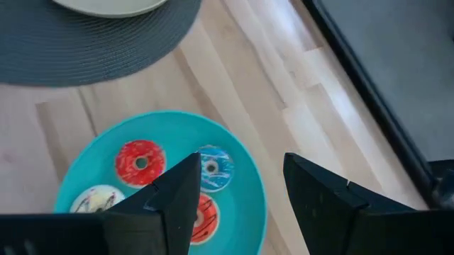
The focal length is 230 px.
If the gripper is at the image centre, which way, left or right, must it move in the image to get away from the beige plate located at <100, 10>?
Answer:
right
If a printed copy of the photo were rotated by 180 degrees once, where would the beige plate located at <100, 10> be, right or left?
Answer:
right
